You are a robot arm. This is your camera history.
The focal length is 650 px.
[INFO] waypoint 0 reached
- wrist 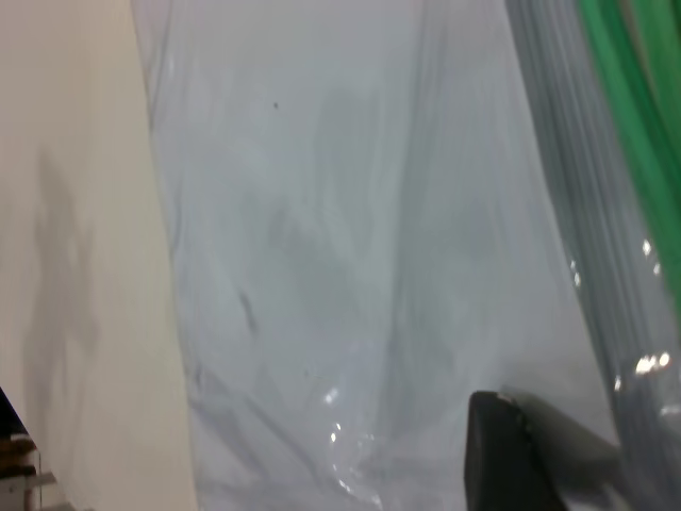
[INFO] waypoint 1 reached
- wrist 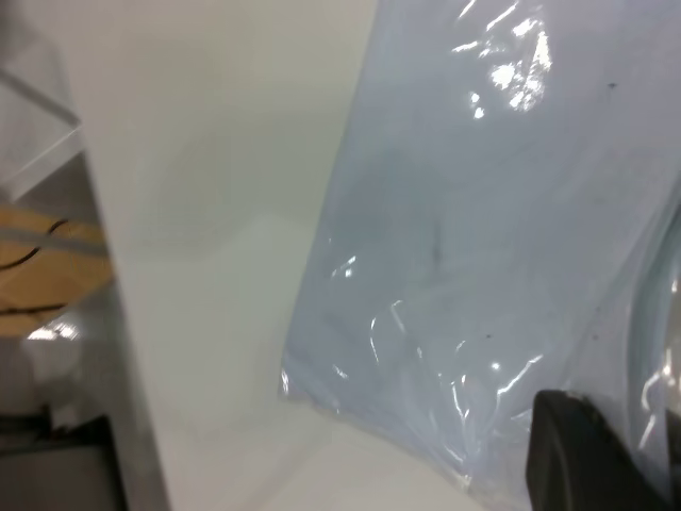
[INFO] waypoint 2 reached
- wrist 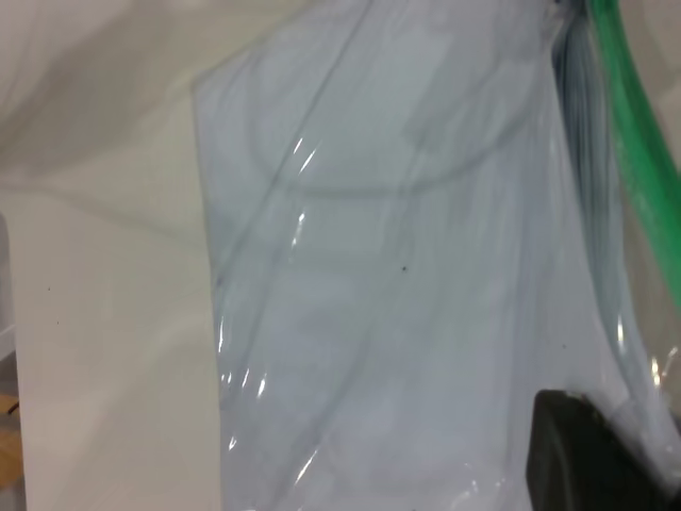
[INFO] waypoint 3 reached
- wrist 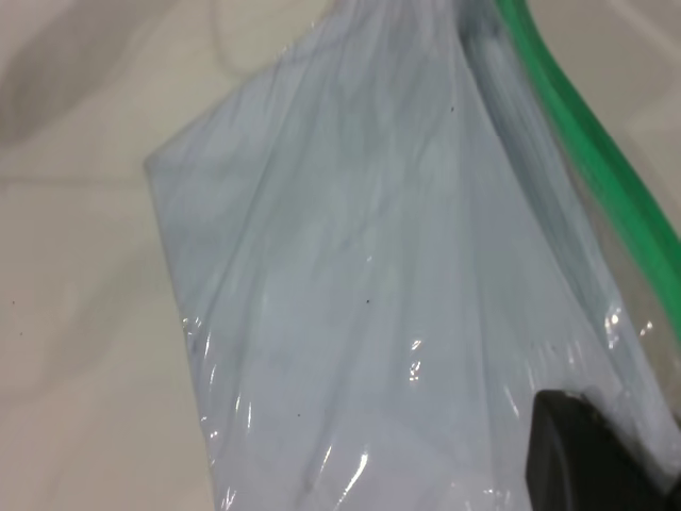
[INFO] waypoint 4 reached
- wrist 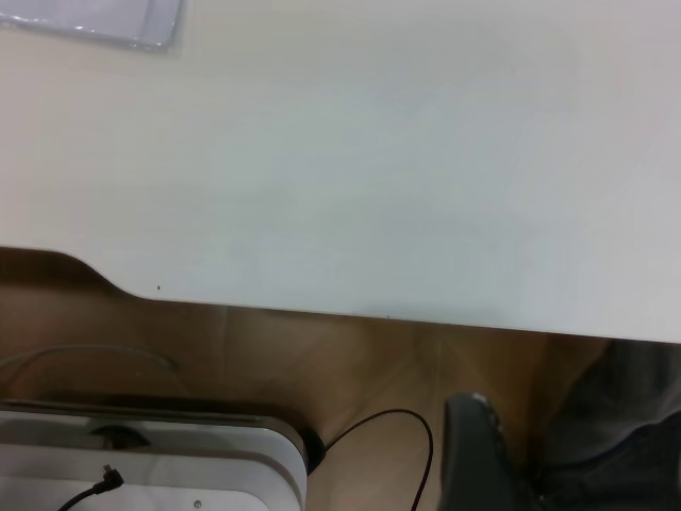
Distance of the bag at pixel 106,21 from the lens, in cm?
42.1 cm.

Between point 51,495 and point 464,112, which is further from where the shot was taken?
Point 51,495, by depth.

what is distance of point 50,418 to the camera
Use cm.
Depth: 84.3 cm.

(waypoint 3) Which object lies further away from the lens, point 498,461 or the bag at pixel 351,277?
My answer is the bag at pixel 351,277.

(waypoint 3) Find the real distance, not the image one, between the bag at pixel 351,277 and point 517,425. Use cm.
Straight line: 10.1 cm.

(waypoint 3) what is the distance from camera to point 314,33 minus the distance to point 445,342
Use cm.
Point 314,33 is farther by 11.3 cm.

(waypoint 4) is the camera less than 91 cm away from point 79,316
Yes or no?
No.

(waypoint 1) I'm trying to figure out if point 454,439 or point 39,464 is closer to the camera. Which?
That would be point 454,439.

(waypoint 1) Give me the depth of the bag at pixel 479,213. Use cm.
The bag at pixel 479,213 sits about 24.7 cm away.

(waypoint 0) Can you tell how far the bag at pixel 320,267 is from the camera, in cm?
Maybe 21.5 cm.

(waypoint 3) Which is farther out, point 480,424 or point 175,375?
My answer is point 175,375.

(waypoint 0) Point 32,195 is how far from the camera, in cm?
Around 50.2 cm.

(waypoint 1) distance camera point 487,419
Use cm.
It's roughly 23.2 cm from the lens.

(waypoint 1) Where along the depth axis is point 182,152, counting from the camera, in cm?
It's about 33.6 cm away.

